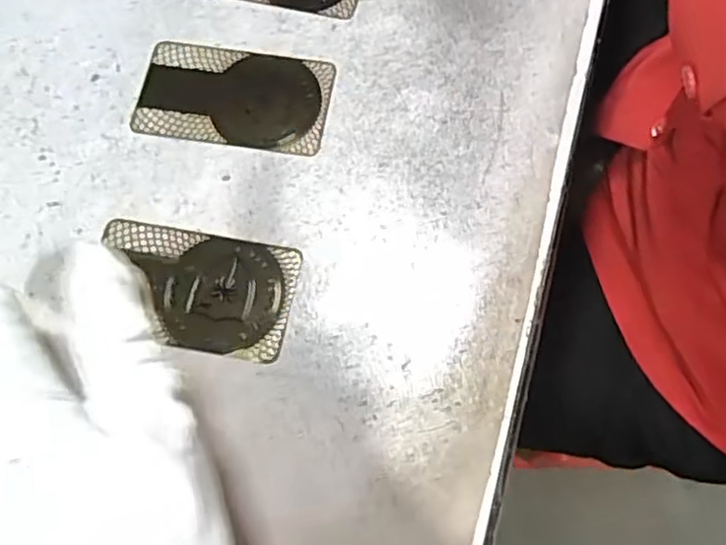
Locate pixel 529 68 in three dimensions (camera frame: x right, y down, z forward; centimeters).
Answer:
(7.7, -9.4, 30.0)

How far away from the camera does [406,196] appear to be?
28.8 cm

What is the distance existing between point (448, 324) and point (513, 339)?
0.088 feet

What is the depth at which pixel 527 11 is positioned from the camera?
0.31 meters

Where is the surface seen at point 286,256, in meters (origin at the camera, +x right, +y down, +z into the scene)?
(-0.032, -0.007, 0.285)

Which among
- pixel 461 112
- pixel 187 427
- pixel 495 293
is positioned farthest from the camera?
pixel 461 112

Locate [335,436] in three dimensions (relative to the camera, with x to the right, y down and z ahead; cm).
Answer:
(-1.0, 6.3, 26.1)

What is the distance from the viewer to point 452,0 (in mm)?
315

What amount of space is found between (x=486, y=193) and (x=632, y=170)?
153 mm

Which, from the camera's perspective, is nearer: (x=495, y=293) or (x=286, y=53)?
(x=495, y=293)

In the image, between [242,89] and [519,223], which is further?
[242,89]

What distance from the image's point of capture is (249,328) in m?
0.28

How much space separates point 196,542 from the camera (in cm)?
18.0

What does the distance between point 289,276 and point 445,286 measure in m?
0.07

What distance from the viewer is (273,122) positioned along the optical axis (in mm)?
305

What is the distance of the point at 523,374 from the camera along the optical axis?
0.26 metres

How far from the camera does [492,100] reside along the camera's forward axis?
11.70 inches

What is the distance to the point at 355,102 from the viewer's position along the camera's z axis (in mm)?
304

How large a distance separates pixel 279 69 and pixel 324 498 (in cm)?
18.9

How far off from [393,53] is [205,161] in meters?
0.10

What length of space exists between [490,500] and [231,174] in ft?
0.57

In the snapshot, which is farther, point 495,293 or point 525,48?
point 525,48

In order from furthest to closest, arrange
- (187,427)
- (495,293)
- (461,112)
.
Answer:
(461,112), (495,293), (187,427)
